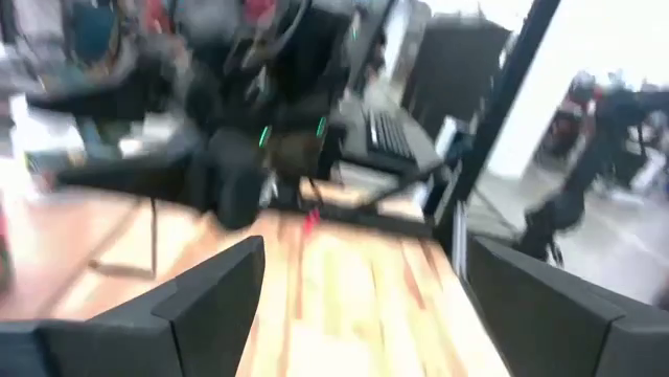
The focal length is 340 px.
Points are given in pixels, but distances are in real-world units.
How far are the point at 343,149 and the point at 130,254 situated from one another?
24.36 inches

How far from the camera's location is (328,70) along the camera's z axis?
0.894ft

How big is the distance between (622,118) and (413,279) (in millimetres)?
494

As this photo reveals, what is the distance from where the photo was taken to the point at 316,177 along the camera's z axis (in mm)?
1022

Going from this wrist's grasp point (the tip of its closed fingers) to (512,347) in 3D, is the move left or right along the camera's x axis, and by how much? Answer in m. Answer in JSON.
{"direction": "right", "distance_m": 0.034}

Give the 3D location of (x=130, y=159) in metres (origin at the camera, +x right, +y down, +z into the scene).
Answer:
(-0.118, -0.018, 0.191)

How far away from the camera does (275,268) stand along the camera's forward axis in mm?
554

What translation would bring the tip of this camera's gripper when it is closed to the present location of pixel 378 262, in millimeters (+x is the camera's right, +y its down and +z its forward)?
(69, 115, 536)

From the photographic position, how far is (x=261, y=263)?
103 mm

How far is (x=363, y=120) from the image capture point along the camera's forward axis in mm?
1242

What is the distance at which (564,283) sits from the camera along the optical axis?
7.3 centimetres

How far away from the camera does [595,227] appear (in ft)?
11.08

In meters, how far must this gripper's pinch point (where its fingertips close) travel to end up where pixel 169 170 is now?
0.14

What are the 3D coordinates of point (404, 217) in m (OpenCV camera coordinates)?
(0.156, 0.060, 0.797)

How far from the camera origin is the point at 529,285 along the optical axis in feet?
0.25

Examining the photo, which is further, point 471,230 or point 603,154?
point 471,230

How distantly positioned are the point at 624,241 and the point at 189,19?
13.753 ft

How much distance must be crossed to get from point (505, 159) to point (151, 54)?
13.757 feet

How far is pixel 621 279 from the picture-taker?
2.57m

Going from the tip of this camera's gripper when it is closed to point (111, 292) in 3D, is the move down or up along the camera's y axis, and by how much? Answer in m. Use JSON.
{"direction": "down", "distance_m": 0.111}

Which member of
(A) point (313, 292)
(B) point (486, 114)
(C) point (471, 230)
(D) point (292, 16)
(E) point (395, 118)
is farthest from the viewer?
(E) point (395, 118)

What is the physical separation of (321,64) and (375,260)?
1.488ft

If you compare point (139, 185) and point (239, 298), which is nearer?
point (239, 298)

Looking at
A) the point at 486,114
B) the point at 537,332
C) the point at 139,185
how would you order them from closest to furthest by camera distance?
the point at 537,332, the point at 139,185, the point at 486,114

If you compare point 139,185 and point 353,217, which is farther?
point 353,217

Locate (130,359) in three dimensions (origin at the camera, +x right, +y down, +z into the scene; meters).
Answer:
(-0.030, 0.024, 0.048)

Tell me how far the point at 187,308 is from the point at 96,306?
1.491 feet
